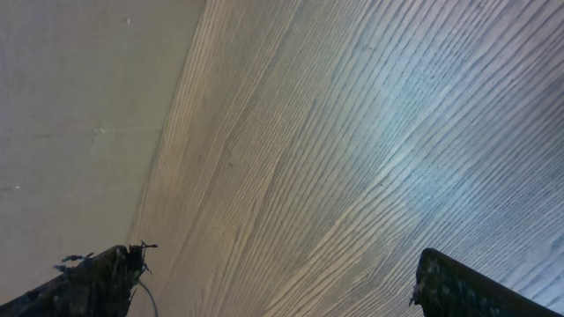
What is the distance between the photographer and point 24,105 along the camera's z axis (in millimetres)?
378

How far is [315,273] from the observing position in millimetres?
422

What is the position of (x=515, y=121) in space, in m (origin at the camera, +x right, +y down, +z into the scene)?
(0.224, -0.033, 0.269)

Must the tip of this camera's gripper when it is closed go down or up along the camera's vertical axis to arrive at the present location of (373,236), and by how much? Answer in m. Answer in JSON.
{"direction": "down", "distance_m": 0.066}

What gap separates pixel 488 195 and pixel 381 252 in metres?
0.138

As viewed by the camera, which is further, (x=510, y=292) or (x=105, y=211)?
(x=105, y=211)

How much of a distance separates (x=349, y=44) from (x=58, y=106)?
1.360 feet

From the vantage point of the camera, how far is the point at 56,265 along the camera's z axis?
2.007 ft

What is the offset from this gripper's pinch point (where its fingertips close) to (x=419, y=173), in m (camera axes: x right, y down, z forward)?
(0.159, -0.016, 0.228)

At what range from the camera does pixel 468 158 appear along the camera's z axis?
0.294 m

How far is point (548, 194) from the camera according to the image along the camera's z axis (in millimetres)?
263

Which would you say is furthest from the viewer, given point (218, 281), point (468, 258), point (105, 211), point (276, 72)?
point (105, 211)

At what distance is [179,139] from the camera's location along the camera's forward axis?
548 millimetres

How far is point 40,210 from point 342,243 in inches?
20.39

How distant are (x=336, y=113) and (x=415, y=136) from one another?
3.89 inches

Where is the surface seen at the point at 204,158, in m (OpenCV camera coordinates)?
(-0.136, 0.002, 0.518)

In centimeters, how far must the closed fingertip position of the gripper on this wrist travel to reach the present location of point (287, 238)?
35.6

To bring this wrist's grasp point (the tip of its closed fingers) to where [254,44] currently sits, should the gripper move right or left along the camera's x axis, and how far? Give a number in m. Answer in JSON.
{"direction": "left", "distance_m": 0.037}

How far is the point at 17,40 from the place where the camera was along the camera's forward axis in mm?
332

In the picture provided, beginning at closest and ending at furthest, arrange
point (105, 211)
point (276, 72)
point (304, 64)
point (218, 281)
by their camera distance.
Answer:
point (304, 64) → point (276, 72) → point (218, 281) → point (105, 211)

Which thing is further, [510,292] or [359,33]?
[359,33]

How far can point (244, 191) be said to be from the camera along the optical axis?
476mm

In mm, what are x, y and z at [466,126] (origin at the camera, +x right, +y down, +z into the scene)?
(192, -32, 291)

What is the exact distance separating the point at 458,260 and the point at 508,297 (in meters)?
0.302

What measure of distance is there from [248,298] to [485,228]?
0.385 metres

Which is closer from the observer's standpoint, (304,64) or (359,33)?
(359,33)

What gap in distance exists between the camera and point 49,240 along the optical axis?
0.554 metres
